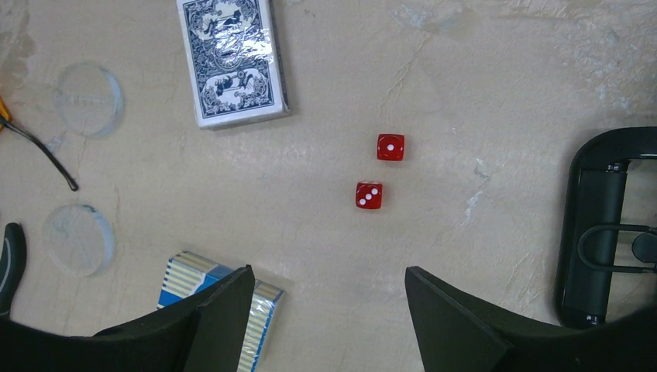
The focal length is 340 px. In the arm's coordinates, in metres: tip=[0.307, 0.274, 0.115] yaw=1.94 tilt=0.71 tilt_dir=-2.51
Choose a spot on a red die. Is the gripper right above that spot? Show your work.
Red die: pixel (368, 189)
Where the gripper would land: (360, 231)
Error right in the picture: about 0.008 m
Error up in the picture: about 0.031 m
Picture right, in the arm's axes = (cos(yaw), sin(yaw)) = (cos(1.94), sin(1.94)) = (-0.361, 0.933)
Picture up, in the arm's axes = (-sin(yaw), cos(yaw)) = (-0.933, -0.361)
Move = error right * picture right + error up * picture up = 0.008 * (-0.361, 0.933) + 0.031 * (-0.933, -0.361) = (-0.032, -0.004) m
New position = tip + move = (0.307, 0.274) + (-0.032, -0.004) = (0.275, 0.270) m
Length of the move = sqrt((-0.032)^2 + (-0.004)^2) = 0.032 m
Lined up (within 0.02 m)? 0.032 >= 0.02, so no
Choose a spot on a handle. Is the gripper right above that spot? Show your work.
Handle: pixel (15, 247)
Where the gripper would land: (360, 231)
Error right in the picture: about -0.307 m
Error up in the picture: about -0.022 m
Picture right, in the arm's axes = (cos(yaw), sin(yaw)) = (cos(1.94), sin(1.94)) = (-0.361, 0.933)
Picture up, in the arm's axes = (-sin(yaw), cos(yaw)) = (-0.933, -0.361)
Move = error right * picture right + error up * picture up = -0.307 * (-0.361, 0.933) + (-0.022) * (-0.933, -0.361) = (0.131, -0.278) m
New position = tip + move = (0.307, 0.274) + (0.131, -0.278) = (0.438, -0.004) m
Length of the move = sqrt(0.131^2 + (-0.278)^2) = 0.307 m
Lined up (within 0.02 m)? 0.307 >= 0.02, so no
